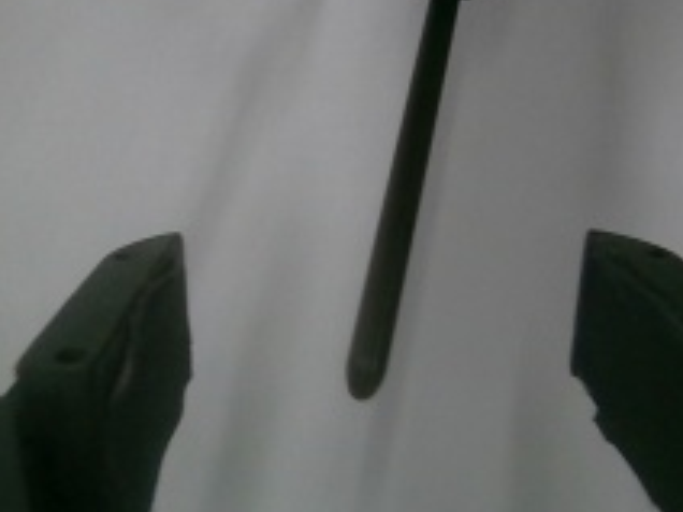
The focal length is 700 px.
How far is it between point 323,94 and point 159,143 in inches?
1.74

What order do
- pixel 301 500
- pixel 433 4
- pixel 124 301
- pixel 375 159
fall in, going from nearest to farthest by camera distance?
pixel 124 301
pixel 433 4
pixel 301 500
pixel 375 159

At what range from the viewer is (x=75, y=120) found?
0.17 m

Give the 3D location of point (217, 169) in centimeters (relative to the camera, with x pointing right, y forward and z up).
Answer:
(-3.1, 17.3, 2.2)

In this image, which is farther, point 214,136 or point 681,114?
point 681,114

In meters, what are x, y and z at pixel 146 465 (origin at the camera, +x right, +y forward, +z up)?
(-0.022, 0.079, -0.024)

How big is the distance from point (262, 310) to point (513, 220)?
0.07 m

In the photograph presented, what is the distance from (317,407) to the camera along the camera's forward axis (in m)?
0.17

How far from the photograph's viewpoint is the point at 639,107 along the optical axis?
0.643 ft

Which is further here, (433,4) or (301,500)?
(301,500)

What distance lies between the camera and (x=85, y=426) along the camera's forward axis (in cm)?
6.5

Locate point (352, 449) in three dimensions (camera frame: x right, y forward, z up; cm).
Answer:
(0.2, 16.4, -4.5)

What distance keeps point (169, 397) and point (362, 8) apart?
0.446 ft

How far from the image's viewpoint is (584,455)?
6.79 inches

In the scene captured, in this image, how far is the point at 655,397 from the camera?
0.08 metres

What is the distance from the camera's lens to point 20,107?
0.17 metres

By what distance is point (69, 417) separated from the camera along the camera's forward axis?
6.5 cm

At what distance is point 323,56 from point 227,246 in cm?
5.8

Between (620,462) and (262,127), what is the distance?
121 millimetres

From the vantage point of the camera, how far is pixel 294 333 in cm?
16.8

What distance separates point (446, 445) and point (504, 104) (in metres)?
0.09

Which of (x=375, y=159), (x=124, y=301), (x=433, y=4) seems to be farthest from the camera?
(x=375, y=159)

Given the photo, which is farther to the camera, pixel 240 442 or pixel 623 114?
pixel 623 114
